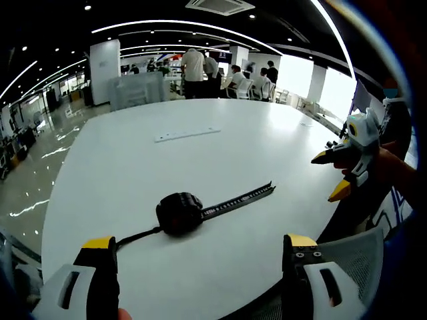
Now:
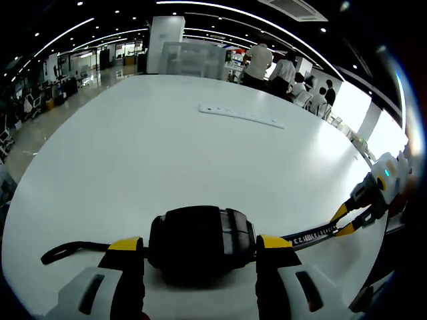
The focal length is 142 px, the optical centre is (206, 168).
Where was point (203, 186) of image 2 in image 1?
[175, 188]
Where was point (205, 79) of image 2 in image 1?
[151, 105]
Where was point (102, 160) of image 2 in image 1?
[111, 195]
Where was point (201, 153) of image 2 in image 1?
[168, 170]
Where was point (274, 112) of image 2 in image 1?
[212, 118]
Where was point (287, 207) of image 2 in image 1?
[227, 184]
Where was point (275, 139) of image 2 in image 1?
[214, 143]
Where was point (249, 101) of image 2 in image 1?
[191, 116]
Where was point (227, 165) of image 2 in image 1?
[185, 172]
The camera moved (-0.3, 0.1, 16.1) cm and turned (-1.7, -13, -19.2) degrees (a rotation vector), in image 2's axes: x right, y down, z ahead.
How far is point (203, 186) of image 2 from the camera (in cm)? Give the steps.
Same point in image 1: (175, 188)
Lens distortion: small
With the camera's turn undone = (175, 188) rotated by (1.7, 13, 19.2) degrees = (203, 178)
Shift in y = 178 - 186 = -8 px, too small to triangulate
Depth by eye ≈ 19.5 cm
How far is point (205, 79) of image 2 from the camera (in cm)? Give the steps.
Same point in image 1: (151, 105)
Lens distortion: too large to triangulate
Depth by eye ≈ 67.2 cm
